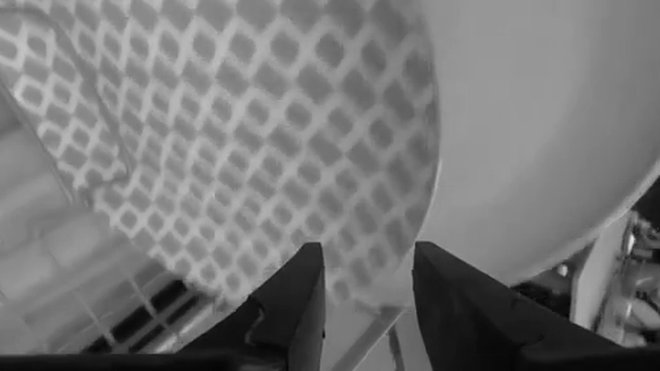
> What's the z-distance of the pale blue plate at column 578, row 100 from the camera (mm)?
167 mm
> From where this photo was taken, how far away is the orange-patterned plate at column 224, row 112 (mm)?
145 mm
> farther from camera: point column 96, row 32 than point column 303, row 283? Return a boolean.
true
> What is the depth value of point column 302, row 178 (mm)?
144 mm
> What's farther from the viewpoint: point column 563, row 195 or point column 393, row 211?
point column 563, row 195
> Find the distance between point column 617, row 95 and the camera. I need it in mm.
158 mm
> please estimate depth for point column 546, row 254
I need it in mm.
176 mm
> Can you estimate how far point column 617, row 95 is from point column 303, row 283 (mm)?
147 mm
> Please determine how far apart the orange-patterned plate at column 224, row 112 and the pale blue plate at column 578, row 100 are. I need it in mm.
135 mm
